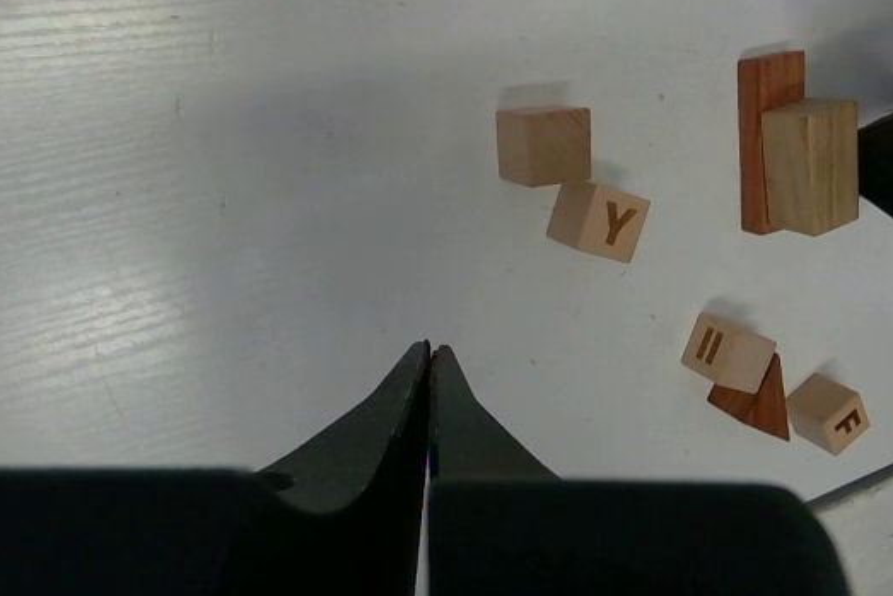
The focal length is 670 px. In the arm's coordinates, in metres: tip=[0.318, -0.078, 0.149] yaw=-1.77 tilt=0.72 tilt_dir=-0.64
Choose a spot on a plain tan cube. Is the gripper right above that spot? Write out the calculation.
Plain tan cube: pixel (543, 147)
Where the gripper would land: (325, 241)
Gap right in the picture ≈ 0.086 m
Gap up in the picture ≈ 0.039 m
Picture right, in the arm's axes = (cos(yaw), sin(yaw)) = (cos(-1.77), sin(-1.77)) = (-0.198, -0.980)
Picture up, in the arm's axes = (-sin(yaw), cos(yaw)) = (0.980, -0.198)
Move = gap right × picture right + gap up × picture up = 0.086 × (-0.198, -0.980) + 0.039 × (0.980, -0.198) = (0.021, -0.092) m
Goal = tip + move = (0.318, -0.078) + (0.021, -0.092) = (0.339, -0.170) m
Distance to move = √(0.021² + (-0.092)²) = 0.094 m
Lined up (within 0.02 m)? 0.094 ≥ 0.02, so no
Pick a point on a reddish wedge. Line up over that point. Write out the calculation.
Reddish wedge: pixel (753, 402)
Where the gripper would land: (325, 241)
Gap right in the picture ≈ 0.223 m
Gap up in the picture ≈ -0.097 m
Picture right, in the arm's axes = (cos(yaw), sin(yaw)) = (cos(-1.77), sin(-1.77)) = (-0.198, -0.980)
Picture up, in the arm's axes = (-sin(yaw), cos(yaw)) = (0.980, -0.198)
Move = gap right × picture right + gap up × picture up = 0.223 × (-0.198, -0.980) + (-0.097) × (0.980, -0.198) = (-0.139, -0.199) m
Goal = tip + move = (0.318, -0.078) + (-0.139, -0.199) = (0.179, -0.277) m
Distance to move = √((-0.139)² + (-0.199)²) = 0.243 m
Lined up before the move (within 0.02 m)? 0.243 ≥ 0.02, so no
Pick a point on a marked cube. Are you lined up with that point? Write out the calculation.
Marked cube: pixel (729, 350)
Where the gripper would land: (325, 241)
Gap right in the picture ≈ 0.202 m
Gap up in the picture ≈ -0.064 m
Picture right, in the arm's axes = (cos(yaw), sin(yaw)) = (cos(-1.77), sin(-1.77)) = (-0.198, -0.980)
Picture up, in the arm's axes = (-sin(yaw), cos(yaw)) = (0.980, -0.198)
Move = gap right × picture right + gap up × picture up = 0.202 × (-0.198, -0.980) + (-0.064) × (0.980, -0.198) = (-0.103, -0.185) m
Goal = tip + move = (0.318, -0.078) + (-0.103, -0.185) = (0.215, -0.263) m
Distance to move = √((-0.103)² + (-0.185)²) = 0.212 m
Lined up (within 0.02 m)? 0.212 ≥ 0.02, so no
